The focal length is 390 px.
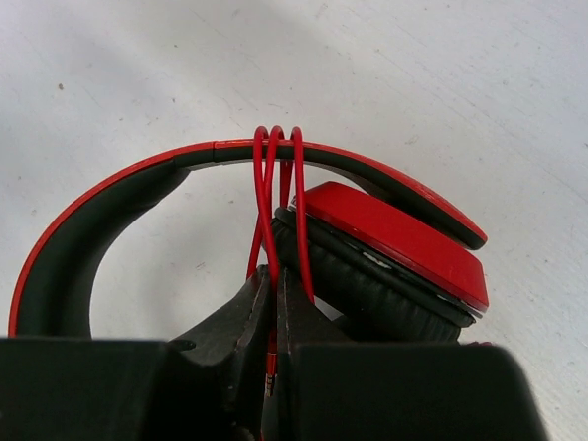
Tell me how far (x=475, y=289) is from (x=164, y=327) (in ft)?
0.60

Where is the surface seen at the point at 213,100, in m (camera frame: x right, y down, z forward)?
(-0.057, -0.084, 0.277)

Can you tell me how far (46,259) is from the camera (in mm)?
138

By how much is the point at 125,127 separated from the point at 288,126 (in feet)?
0.41

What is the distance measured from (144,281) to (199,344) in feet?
0.64

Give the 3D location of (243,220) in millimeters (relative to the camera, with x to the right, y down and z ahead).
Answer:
(-32, 0, 246)

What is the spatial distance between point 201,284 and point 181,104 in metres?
0.13

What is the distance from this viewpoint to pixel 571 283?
0.646 ft

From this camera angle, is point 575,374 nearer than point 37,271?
No

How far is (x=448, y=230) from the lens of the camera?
0.15 metres

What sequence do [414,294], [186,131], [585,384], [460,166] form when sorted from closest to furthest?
[414,294] < [585,384] < [460,166] < [186,131]

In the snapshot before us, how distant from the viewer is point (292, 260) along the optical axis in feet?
0.46

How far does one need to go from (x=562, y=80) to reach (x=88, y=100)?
325 mm

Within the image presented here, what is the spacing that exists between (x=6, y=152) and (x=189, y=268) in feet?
0.64

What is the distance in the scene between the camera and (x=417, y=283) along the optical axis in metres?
0.13

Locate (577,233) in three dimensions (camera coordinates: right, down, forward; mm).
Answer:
(149, 7, 203)

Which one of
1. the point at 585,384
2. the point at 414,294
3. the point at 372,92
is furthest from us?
the point at 372,92

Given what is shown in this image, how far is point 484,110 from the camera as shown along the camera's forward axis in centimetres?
23.2

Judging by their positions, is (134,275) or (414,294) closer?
(414,294)

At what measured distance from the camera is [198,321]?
234mm

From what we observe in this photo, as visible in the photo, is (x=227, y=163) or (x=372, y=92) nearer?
(x=227, y=163)

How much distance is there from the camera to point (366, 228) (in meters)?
0.13

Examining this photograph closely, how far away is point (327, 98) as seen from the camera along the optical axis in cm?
25.7
